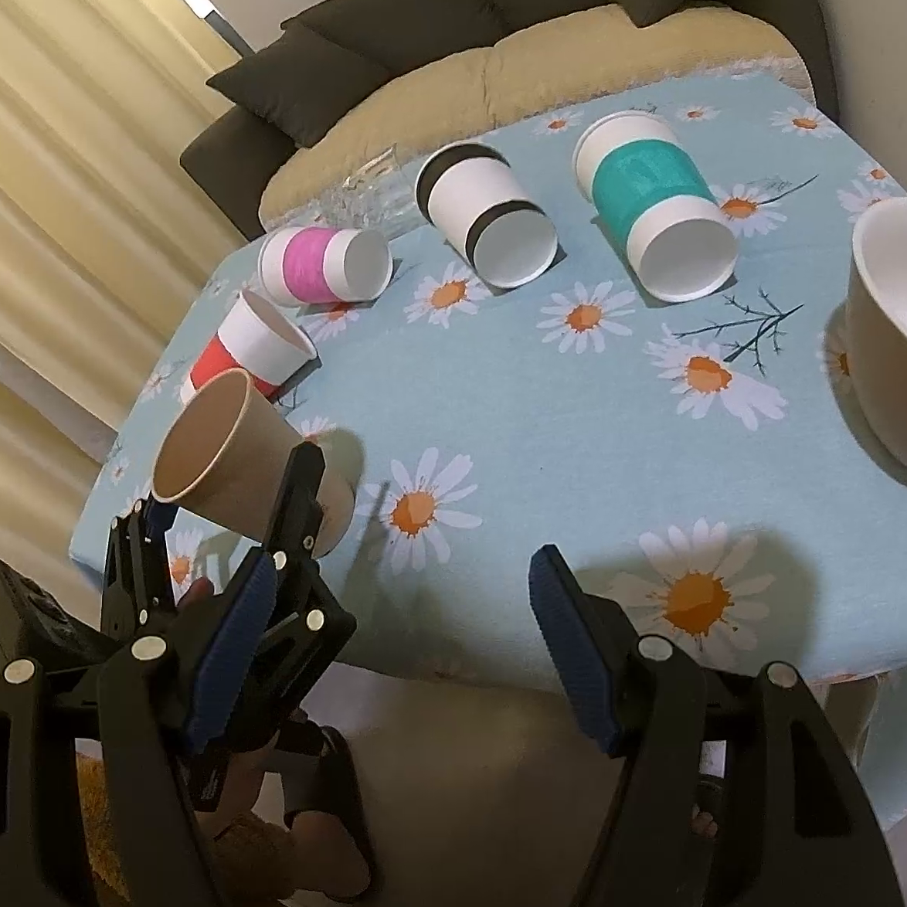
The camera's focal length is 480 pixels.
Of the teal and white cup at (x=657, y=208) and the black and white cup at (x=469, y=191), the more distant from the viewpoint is the black and white cup.
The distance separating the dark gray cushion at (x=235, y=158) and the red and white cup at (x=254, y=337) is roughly 869 millimeters.
